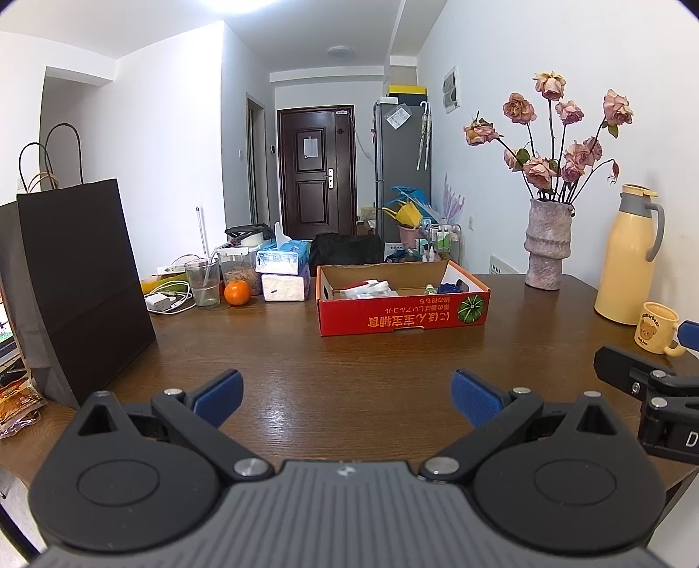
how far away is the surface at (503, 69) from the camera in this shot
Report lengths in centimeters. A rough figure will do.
126 cm.
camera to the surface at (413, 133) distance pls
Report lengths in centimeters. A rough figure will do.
296 cm.
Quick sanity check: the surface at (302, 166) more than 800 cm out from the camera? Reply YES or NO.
NO.
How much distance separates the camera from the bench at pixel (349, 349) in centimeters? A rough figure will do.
54 cm.
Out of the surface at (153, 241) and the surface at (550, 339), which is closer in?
The surface at (550, 339).
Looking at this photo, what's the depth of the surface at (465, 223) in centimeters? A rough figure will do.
219 cm.
